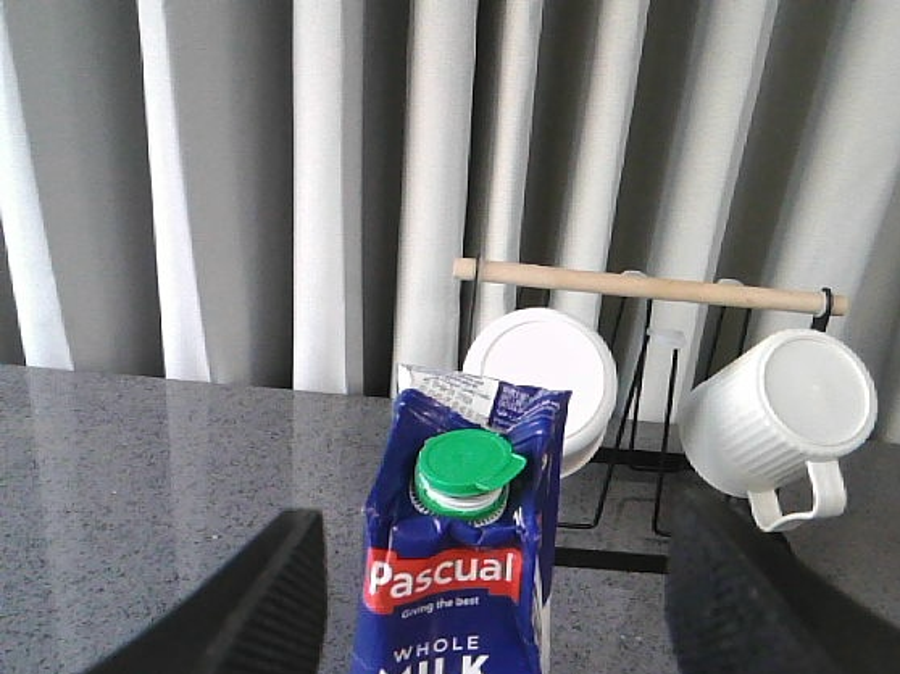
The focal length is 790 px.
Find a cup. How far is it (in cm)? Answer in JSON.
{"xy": [771, 420], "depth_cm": 42.7}
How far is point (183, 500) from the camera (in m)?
0.525
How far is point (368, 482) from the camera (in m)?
0.566
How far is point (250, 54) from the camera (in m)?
0.587
